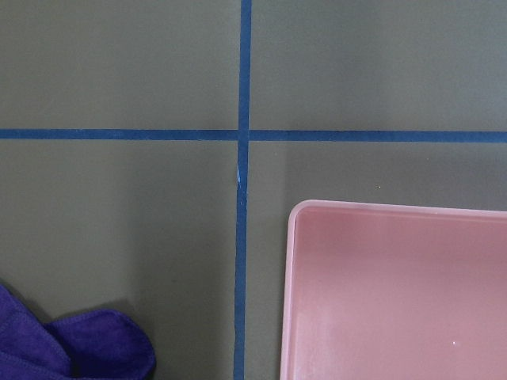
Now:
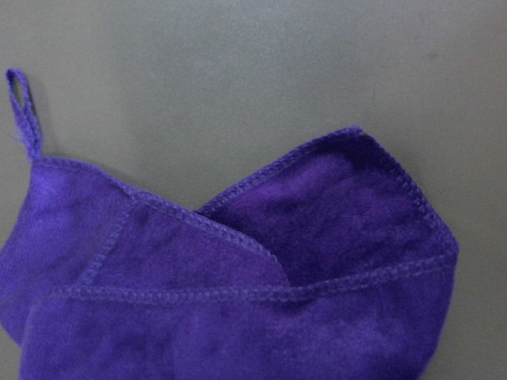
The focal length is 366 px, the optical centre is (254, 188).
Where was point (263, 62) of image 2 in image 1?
[96, 258]
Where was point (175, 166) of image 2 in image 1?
[43, 297]
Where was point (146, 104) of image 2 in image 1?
[36, 263]
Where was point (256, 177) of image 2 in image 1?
[76, 315]
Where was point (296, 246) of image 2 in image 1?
[88, 351]
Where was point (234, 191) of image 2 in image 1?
[65, 319]
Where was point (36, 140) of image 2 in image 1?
out of view
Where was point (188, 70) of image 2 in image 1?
[60, 252]
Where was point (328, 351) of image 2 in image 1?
out of view
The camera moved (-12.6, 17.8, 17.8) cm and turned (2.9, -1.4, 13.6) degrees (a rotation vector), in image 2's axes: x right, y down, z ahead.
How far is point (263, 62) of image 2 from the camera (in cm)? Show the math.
Same point in image 1: (96, 258)
Lens distortion: small
With the camera's turn undone = (96, 258) rotated by (-2.9, 1.4, -13.6) degrees = (127, 311)
Shift in y = 311 - 62 = 249 px
Pixels from centre = 311 - 188 = 123 px
Depth = (focal length * move down - pixels from centre * move ahead) / shift = (366 * 17.8 - 123 * 17.8) / 249 = (6514.8 - 2189.4) / 249 = 4325.4 / 249 = 17.4 cm
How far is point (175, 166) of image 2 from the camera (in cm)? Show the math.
Same point in image 1: (43, 297)
Lens distortion: small
With the camera's turn undone = (43, 297) rotated by (-2.9, 1.4, -13.6) degrees = (84, 362)
Shift in y = 362 - 166 = 196 px
Pixels from centre = 362 - 188 = 174 px
Depth = (focal length * move down - pixels from centre * move ahead) / shift = (366 * 17.8 - 174 * 17.8) / 196 = (6514.8 - 3097.2) / 196 = 3417.6 / 196 = 17.4 cm
